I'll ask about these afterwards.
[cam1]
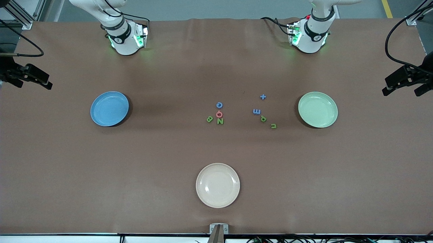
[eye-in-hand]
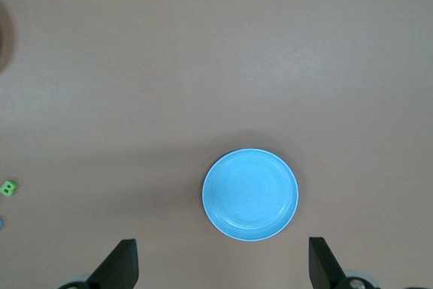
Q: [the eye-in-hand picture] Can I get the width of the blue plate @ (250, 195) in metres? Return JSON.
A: {"value_m": 0.198}
